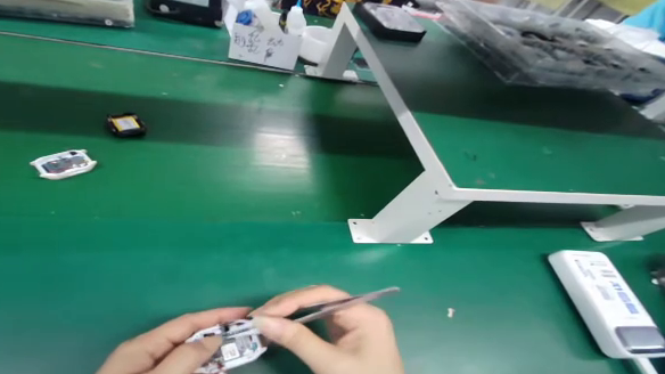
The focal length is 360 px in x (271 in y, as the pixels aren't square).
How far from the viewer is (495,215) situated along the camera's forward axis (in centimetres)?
49.0

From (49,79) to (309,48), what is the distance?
1.319 ft

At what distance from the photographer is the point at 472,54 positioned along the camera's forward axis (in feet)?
1.796

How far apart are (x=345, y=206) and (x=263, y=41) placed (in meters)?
0.384

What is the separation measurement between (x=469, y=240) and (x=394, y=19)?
398 mm

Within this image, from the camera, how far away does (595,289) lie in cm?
41.7

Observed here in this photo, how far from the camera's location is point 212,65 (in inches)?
22.44

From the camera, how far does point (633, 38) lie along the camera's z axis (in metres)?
0.784

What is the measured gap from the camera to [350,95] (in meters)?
0.637

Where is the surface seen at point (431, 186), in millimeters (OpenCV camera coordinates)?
(84, 0, 318)

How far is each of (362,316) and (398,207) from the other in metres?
0.160

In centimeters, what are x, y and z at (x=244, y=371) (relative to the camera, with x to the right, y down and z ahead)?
(-6.9, 18.9, 27.3)

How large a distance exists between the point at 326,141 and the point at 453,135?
0.219 metres

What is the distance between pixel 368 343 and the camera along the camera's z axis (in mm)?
233

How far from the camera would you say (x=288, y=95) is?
581mm

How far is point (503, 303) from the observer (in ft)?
1.305

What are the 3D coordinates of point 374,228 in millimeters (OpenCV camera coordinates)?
(44, 60, 400)
